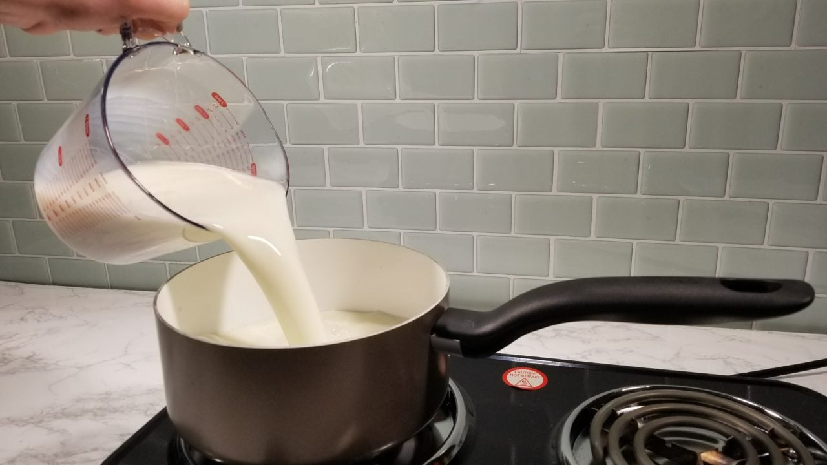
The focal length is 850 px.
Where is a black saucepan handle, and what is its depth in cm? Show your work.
Location: (619, 306)
Opposite edges: (434, 326), (811, 286)
Apparent span = √((811 − 434)² + (326 − 286)²) = 379 px
Physical span ≈ 20.0 cm
Depth = focal length × physical span ÷ apparent span = 850 × 20.0 ÷ 379 = 44.9 cm
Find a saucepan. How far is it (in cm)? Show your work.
Location: (378, 363)
Opposite edges: (165, 383), (806, 284)
Apparent span = √((806 − 165)² + (383 − 284)²) = 649 px
Physical span ≈ 33.6 cm
Depth = focal length × physical span ÷ apparent span = 850 × 33.6 ÷ 649 = 44.0 cm
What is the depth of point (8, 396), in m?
0.595
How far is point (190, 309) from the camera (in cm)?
53.2
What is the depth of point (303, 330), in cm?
50.5
